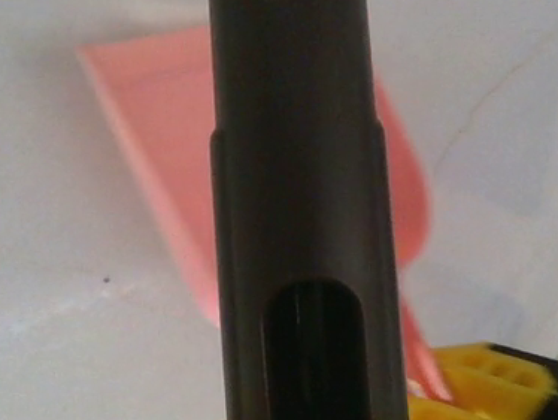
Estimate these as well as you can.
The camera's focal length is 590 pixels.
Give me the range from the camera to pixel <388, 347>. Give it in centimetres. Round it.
7 centimetres from the camera.

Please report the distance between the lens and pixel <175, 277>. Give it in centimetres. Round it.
That's 28 centimetres.

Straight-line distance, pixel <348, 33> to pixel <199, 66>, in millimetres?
Roughly 190 millimetres.

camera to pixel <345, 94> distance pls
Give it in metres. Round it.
About 0.08 metres from the camera.

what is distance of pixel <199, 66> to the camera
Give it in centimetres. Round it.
It's 26 centimetres away.

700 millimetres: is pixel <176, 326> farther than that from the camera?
no

